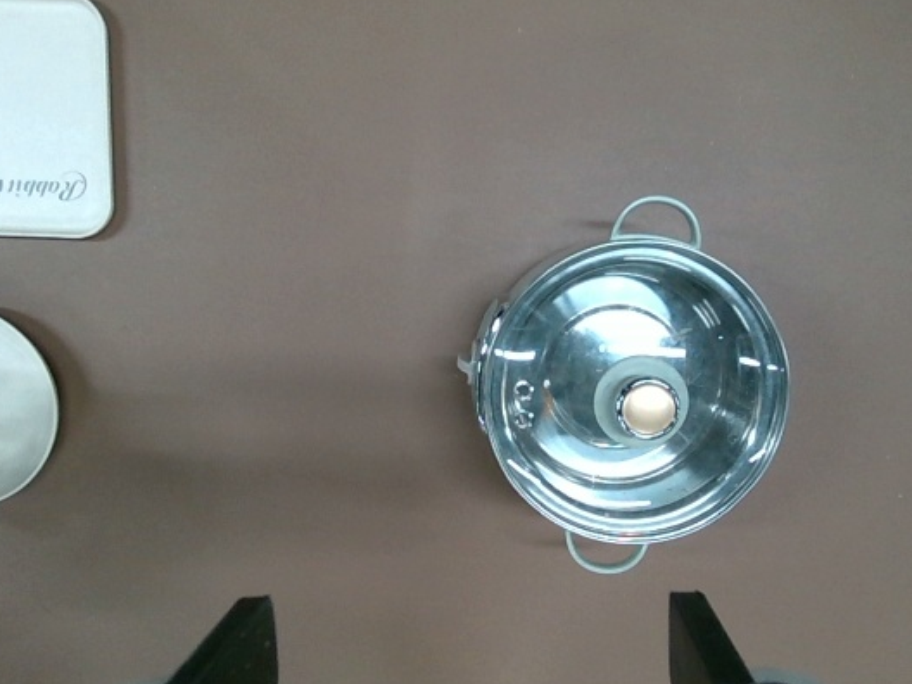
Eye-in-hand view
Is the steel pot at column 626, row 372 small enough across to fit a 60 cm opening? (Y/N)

Y

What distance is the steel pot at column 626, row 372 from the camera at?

48.4 cm

